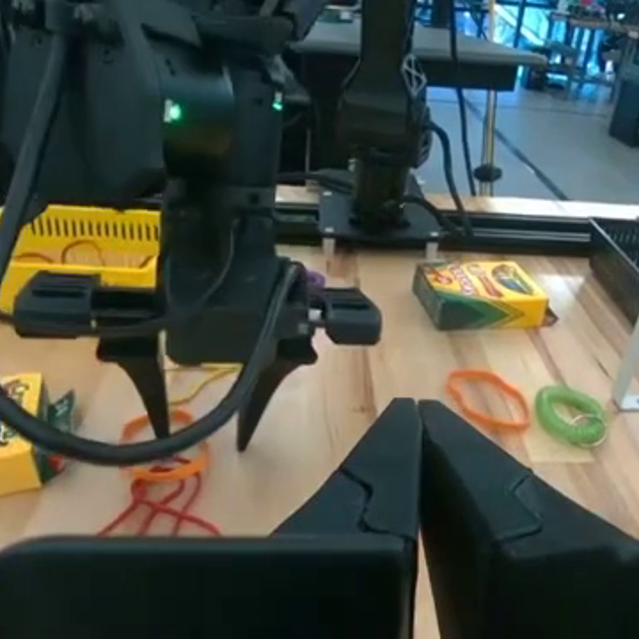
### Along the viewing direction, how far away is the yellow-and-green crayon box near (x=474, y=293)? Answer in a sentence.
Relative to the camera, the yellow-and-green crayon box near (x=474, y=293) sits at a depth of 47.8 cm.

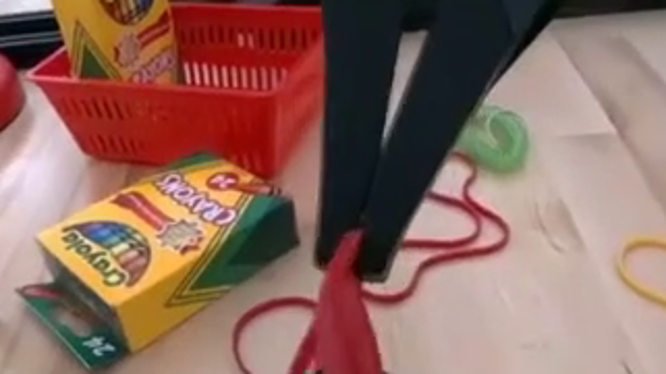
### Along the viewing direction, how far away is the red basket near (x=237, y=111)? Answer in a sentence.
Relative to the camera, the red basket near (x=237, y=111) sits at a depth of 33.6 cm.

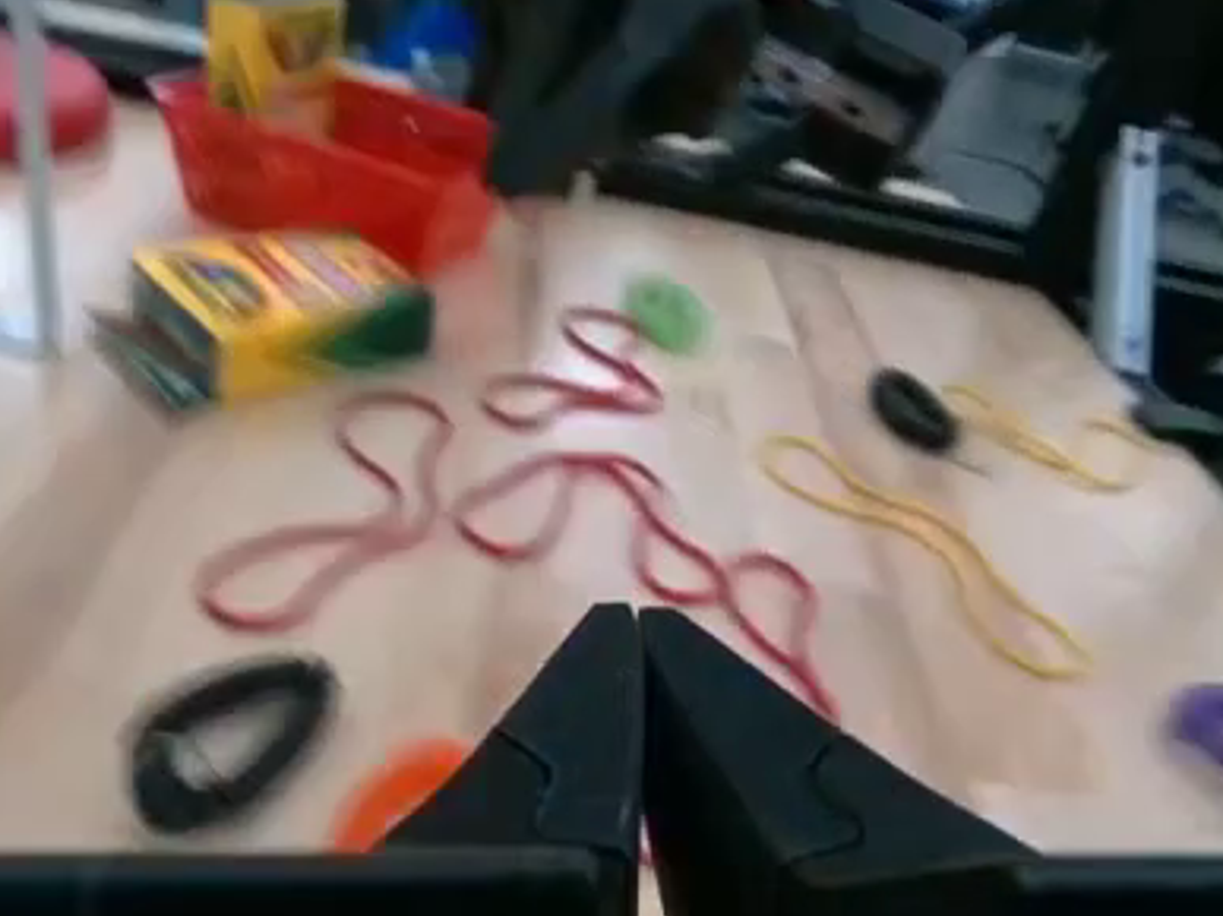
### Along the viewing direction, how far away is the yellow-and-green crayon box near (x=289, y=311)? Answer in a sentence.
Relative to the camera, the yellow-and-green crayon box near (x=289, y=311) sits at a depth of 38.2 cm.

